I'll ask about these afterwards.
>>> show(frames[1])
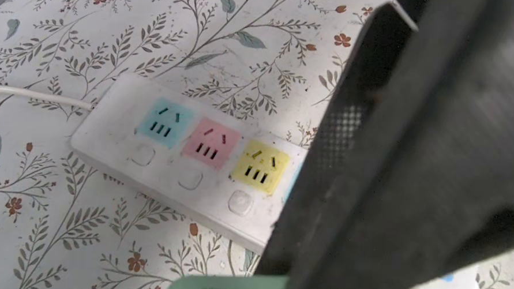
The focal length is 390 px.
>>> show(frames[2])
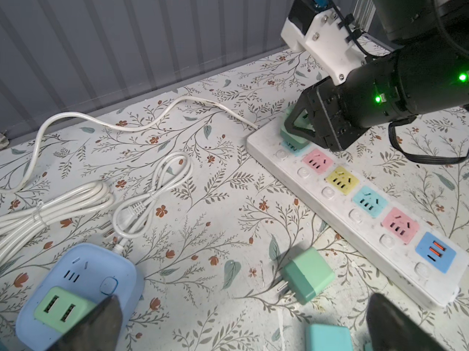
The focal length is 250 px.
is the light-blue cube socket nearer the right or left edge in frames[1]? Left
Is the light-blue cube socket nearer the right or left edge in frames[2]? Right
